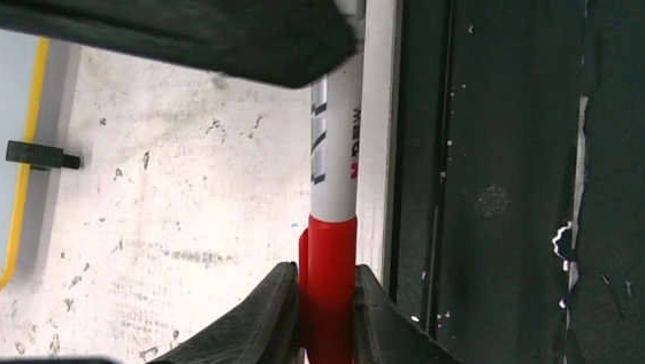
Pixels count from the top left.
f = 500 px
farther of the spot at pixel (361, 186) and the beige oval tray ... not found
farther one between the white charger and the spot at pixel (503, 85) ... not visible
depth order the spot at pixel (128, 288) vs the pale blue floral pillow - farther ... not in this picture
distance the spot at pixel (237, 235) to the spot at pixel (534, 292) ... 16.3 cm
the marker distance to camera ... 10.0 cm
